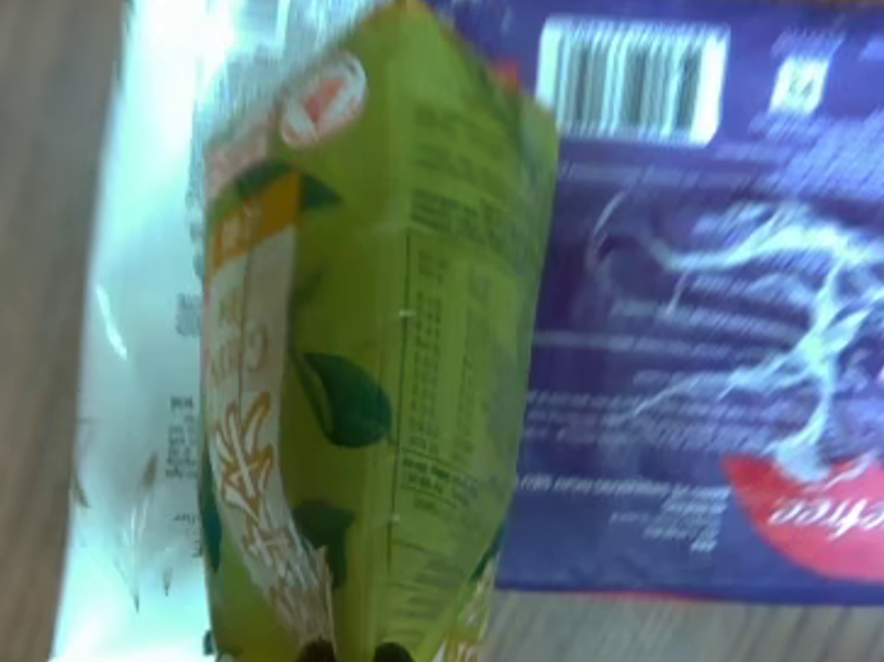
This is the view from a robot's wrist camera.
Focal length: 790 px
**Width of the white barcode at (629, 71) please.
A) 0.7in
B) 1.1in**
B)

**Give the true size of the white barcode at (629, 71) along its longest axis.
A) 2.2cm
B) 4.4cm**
B)

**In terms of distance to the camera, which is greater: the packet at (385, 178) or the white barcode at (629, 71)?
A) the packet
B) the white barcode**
B)

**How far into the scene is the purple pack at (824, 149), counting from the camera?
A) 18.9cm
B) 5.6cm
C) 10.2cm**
A)

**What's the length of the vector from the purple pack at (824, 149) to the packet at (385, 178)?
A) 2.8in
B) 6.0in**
B)

